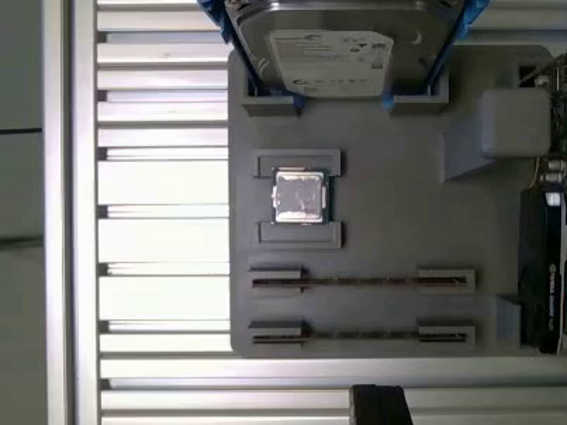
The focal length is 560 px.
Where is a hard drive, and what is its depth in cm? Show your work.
Pixel: (342, 28)
Opposite edges: (217, 23), (468, 25)
Span in the image = √((468 - 217)² + (25 - 23)²) = 251 px
Physical span ≈ 11.1 cm
Distance = focal length · physical span / span in the image = 560 · 11.1 / 251 = 24.8 cm
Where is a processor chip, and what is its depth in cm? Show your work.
Pixel: (298, 189)
Opposite edges: (272, 196), (327, 196)
Span in the image = 327 - 272 = 55 px
Physical span ≈ 3.5 cm
Distance = focal length · physical span / span in the image = 560 · 3.5 / 55 = 35.6 cm
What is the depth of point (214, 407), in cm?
38.0
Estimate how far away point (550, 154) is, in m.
0.304
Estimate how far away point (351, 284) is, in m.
0.368
